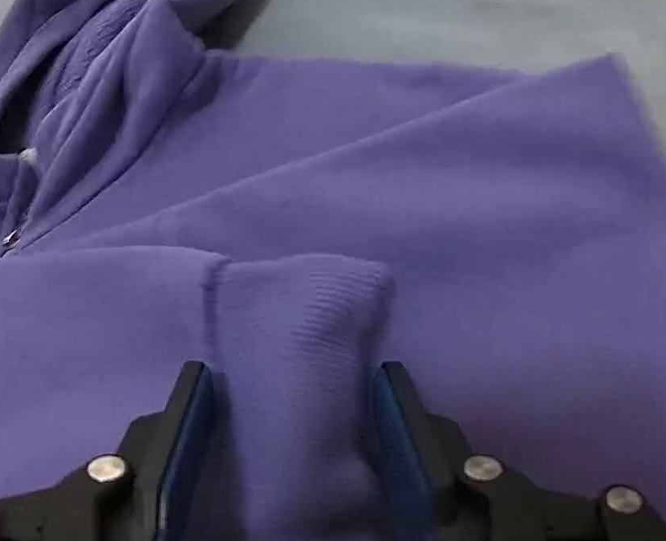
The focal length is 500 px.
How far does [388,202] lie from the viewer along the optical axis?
0.149m

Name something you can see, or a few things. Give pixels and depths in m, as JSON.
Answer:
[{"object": "ribbed cuff", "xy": [299, 321], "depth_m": 0.121}, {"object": "hoodie", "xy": [452, 176], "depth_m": 0.150}]

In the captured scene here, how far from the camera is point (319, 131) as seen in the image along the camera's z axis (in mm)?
180

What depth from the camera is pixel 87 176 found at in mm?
197

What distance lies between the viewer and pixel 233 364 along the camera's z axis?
121mm

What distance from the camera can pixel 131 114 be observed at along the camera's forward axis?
0.644ft

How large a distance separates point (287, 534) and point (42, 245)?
0.525ft

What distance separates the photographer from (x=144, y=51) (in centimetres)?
19.0

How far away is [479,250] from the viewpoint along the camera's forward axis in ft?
0.447

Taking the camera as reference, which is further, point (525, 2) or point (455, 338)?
point (525, 2)

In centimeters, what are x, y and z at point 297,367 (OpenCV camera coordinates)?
(-0.8, 2.3, 11.5)

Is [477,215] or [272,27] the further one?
[272,27]

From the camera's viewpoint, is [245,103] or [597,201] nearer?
[597,201]

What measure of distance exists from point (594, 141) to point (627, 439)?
0.090m

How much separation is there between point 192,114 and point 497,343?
0.159m

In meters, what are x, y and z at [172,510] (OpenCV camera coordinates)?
(-0.026, 0.041, 0.073)

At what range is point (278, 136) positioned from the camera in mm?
184

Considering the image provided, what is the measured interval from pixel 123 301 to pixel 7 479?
72mm
